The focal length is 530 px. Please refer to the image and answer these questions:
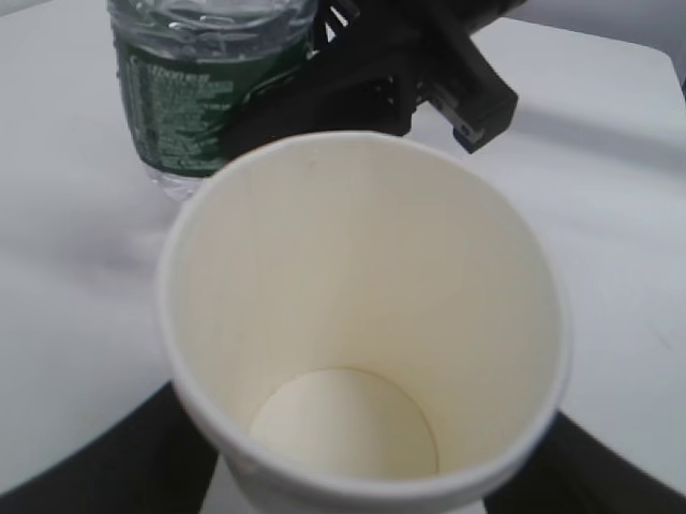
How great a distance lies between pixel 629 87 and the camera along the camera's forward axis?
1.448ft

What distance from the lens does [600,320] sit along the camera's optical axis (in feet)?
0.747

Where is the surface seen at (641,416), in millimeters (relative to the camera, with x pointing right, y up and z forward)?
(108, -64, 193)

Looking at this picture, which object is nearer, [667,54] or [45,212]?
[45,212]

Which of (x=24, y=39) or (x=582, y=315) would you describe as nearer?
(x=582, y=315)

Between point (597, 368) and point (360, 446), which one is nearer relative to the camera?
point (360, 446)

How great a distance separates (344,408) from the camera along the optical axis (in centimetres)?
15.3

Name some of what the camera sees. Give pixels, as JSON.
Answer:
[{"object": "Yibao mineral water", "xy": [205, 87]}, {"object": "paper cup", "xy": [364, 322]}]

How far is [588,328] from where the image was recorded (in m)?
0.223

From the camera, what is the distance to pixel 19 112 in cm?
30.9

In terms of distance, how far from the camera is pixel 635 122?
15.33 inches

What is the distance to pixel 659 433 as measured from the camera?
0.617 ft

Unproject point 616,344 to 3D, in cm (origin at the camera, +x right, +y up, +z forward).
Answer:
(11.2, -4.3, 21.8)

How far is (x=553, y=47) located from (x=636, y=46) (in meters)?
0.100

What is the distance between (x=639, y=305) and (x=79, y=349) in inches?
9.09

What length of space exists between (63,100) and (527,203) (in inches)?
11.11

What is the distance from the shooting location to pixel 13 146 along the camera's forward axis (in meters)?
0.282

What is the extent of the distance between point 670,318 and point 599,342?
0.043 m
